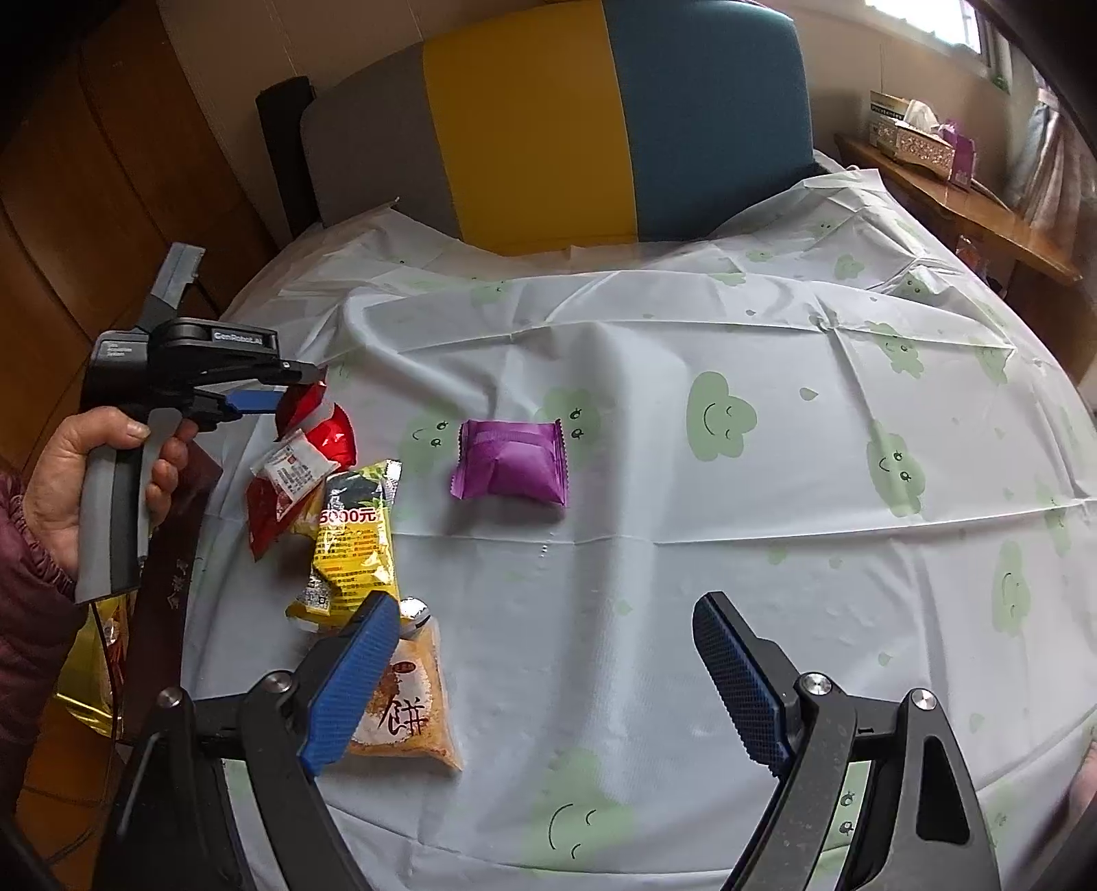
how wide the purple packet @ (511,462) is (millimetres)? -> That'd be about 42 millimetres.
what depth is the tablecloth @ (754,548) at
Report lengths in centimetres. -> Maybe 19.4 centimetres.
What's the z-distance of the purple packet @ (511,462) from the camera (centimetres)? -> Its depth is about 22.1 centimetres.
